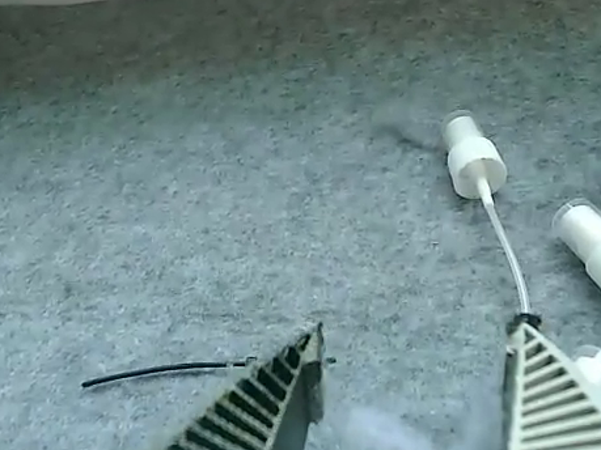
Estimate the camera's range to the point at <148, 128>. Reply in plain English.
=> The distance between the lens and the point at <148, 128> is 36.5cm.
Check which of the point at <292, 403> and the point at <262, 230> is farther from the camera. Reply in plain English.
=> Of the two, the point at <292, 403> and the point at <262, 230>, the farther is the point at <262, 230>.
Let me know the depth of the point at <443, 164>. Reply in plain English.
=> The z-distance from the camera to the point at <443, 164> is 27.7cm.
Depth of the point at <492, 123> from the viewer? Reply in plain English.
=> From the look of it, the point at <492, 123> is 28.5cm from the camera.
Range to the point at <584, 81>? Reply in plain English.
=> The z-distance from the camera to the point at <584, 81> is 28.6cm.
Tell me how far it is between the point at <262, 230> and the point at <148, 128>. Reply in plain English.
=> A straight line from the point at <262, 230> to the point at <148, 128> would be 12.5cm long.
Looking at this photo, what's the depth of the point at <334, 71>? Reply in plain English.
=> The point at <334, 71> is at a depth of 35.0cm.
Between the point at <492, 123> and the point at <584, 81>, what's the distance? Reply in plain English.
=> The Euclidean distance from the point at <492, 123> to the point at <584, 81> measures 5.0cm.
